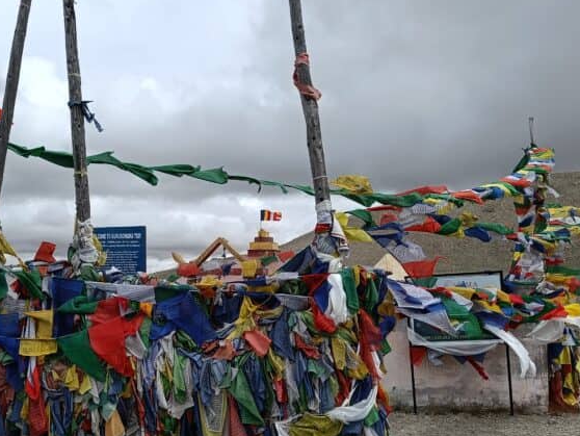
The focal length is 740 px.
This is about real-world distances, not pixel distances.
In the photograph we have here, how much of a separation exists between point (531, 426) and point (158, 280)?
6.63 m

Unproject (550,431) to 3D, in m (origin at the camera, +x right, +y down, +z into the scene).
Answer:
(3.60, 2.97, 10.58)

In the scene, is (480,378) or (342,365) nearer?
(342,365)

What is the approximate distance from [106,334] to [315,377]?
74.7 inches

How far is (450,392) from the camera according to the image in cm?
1213

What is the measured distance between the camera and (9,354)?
21.6ft

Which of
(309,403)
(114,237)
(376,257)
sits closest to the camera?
(309,403)

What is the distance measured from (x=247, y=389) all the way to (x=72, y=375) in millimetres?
1601

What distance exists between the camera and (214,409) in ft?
20.9

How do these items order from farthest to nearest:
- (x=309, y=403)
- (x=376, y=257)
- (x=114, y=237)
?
(x=376, y=257)
(x=114, y=237)
(x=309, y=403)

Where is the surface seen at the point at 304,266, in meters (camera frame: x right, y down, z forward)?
(0.12, 0.45, 6.79)

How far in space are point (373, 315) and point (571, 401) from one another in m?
6.57

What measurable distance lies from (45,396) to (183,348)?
1.32 metres

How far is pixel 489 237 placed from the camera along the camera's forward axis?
8092 millimetres

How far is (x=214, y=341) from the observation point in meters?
6.66

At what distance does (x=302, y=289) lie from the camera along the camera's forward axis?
6671 mm

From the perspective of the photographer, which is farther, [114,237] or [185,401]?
[114,237]

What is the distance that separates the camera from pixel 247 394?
631cm

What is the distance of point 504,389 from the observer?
1199cm

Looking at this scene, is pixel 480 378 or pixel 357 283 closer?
pixel 357 283

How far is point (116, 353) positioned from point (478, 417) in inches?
280

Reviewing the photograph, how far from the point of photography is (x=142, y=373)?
255 inches

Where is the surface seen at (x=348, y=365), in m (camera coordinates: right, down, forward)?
(0.50, 1.28, 6.41)
